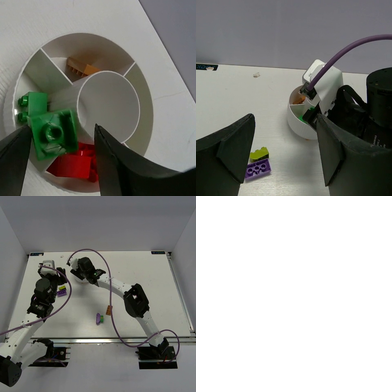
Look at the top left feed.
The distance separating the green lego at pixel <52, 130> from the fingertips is 2cm.
